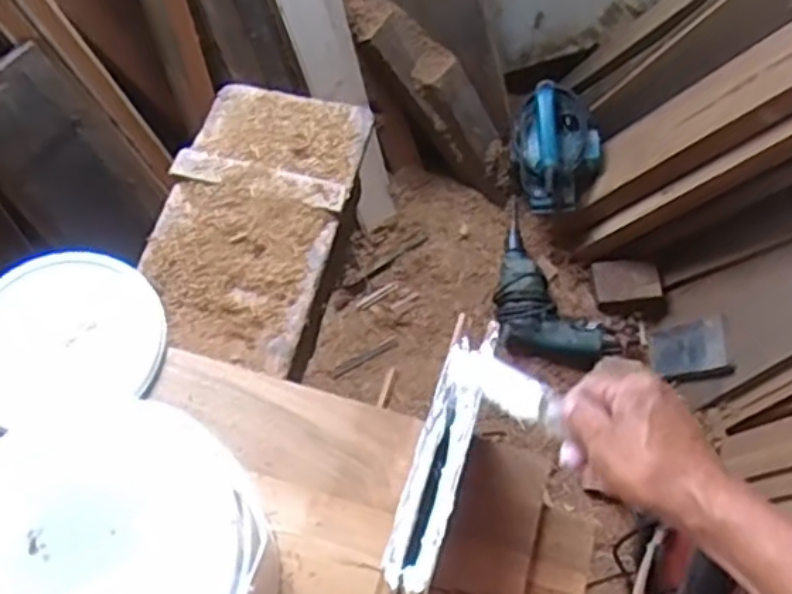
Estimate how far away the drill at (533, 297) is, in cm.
144.0
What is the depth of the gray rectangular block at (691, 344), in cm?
139.7
